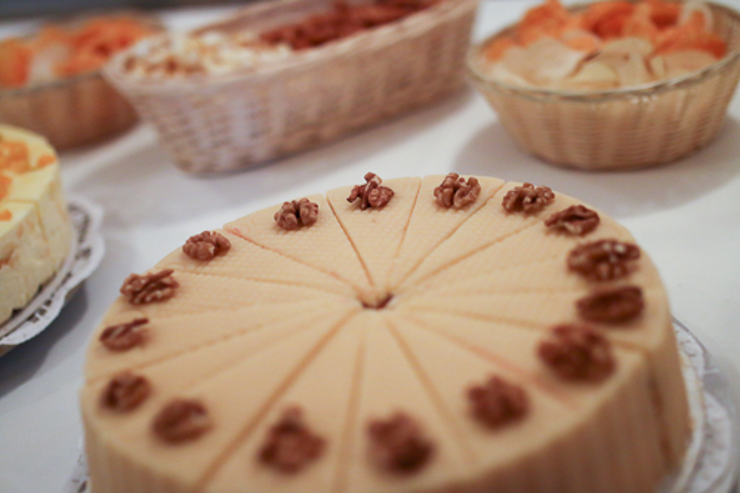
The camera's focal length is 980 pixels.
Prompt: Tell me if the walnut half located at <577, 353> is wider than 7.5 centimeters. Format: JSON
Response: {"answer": false}

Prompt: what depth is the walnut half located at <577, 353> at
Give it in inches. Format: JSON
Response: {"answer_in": 16.1}

